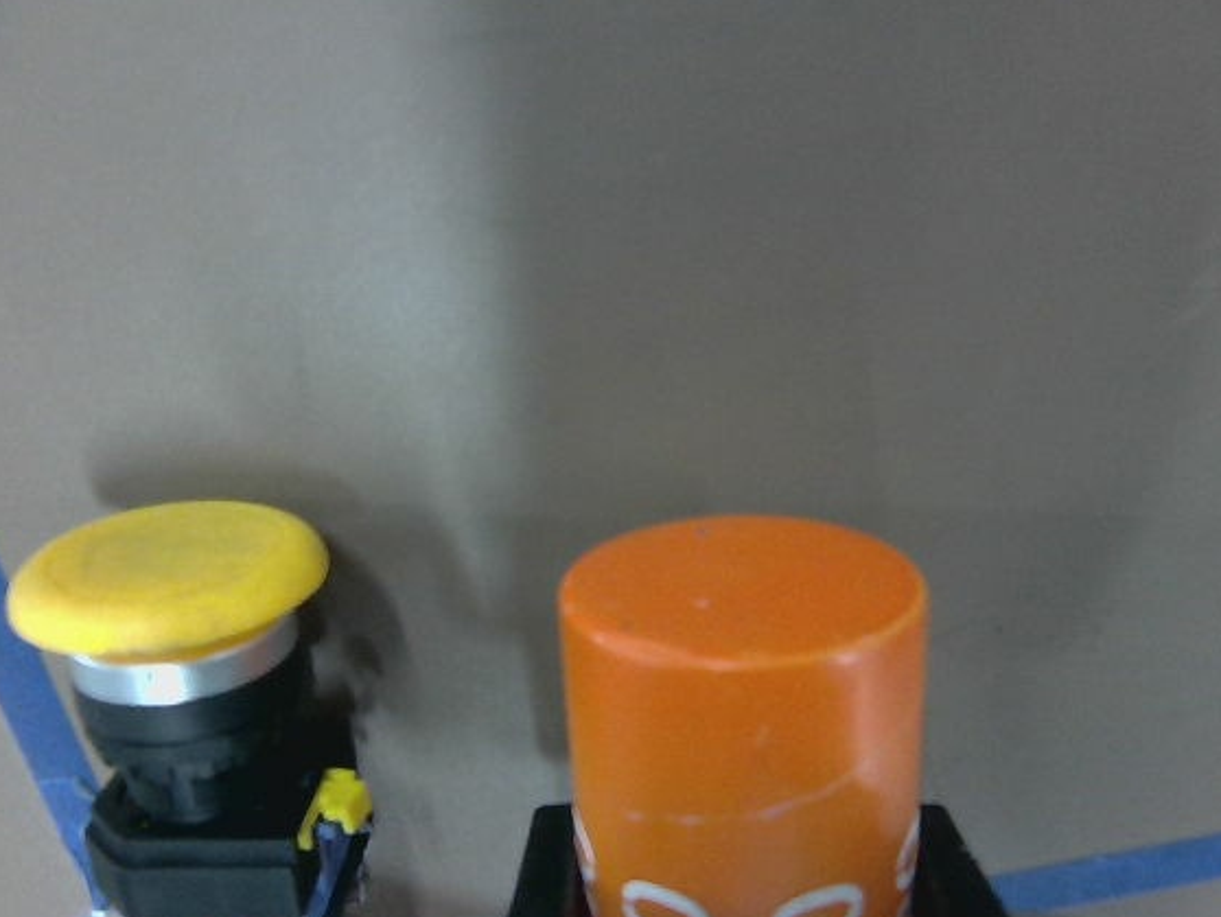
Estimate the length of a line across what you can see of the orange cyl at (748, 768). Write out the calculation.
Physical size ≈ 4.3 cm
Edge pixels: (572, 768), (922, 768)
Size in pixels = 922 − 572 = 350 px
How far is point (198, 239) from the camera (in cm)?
14.3
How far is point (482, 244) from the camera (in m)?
0.144
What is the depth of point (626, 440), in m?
0.154
